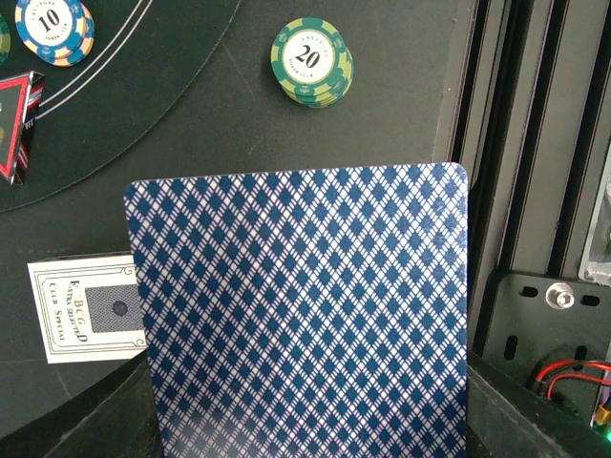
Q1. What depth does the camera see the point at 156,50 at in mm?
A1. ~219 millimeters

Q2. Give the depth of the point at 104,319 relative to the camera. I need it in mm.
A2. ~225 millimeters

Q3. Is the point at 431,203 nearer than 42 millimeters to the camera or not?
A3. no

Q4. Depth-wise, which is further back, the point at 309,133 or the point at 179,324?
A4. the point at 309,133

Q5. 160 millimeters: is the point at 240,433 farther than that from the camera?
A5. no

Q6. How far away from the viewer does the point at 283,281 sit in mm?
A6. ~77 millimeters

